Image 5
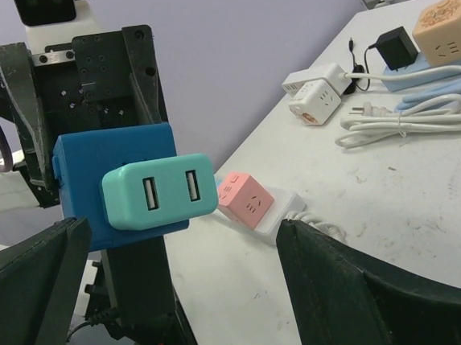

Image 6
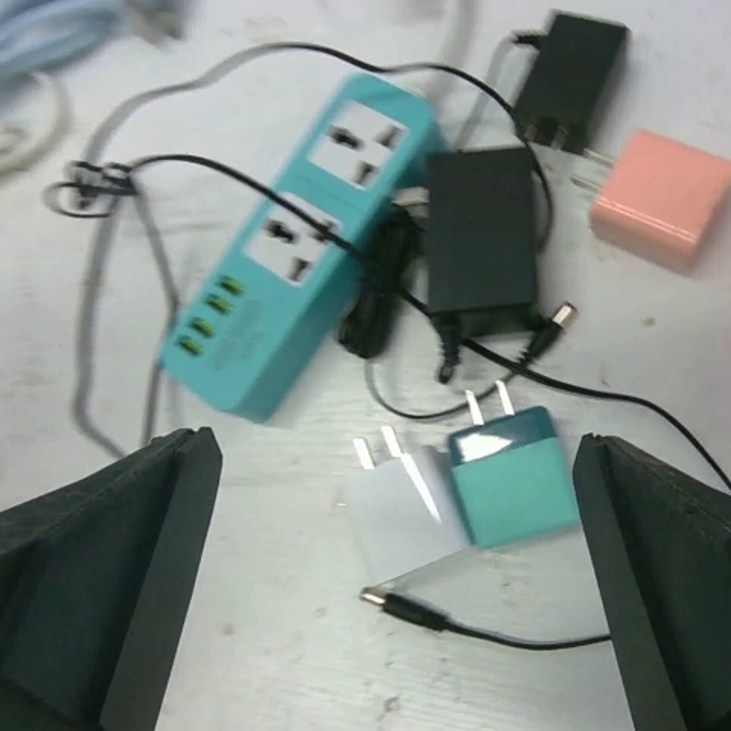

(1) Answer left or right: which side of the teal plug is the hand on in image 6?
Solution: Left.
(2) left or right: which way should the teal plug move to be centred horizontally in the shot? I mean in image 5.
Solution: Right.
